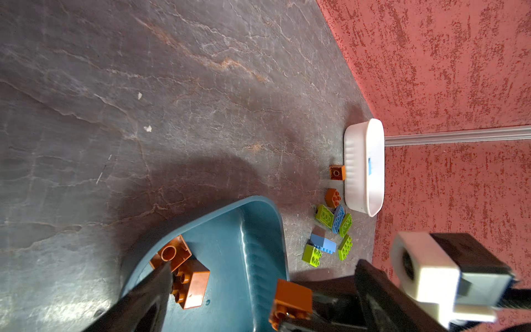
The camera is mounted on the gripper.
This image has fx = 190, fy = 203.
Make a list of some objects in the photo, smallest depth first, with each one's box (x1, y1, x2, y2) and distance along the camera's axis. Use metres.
- blue plastic bin: [121, 196, 288, 332], 0.260 m
- green toy brick: [302, 244, 322, 267], 0.370 m
- blue toy brick: [310, 234, 337, 254], 0.389 m
- green toy brick: [315, 204, 334, 229], 0.418 m
- white plastic container: [344, 119, 384, 217], 0.466 m
- blue toy brick: [332, 204, 345, 234], 0.476 m
- green toy brick: [339, 214, 352, 237], 0.511 m
- green toy brick: [337, 235, 353, 261], 0.515 m

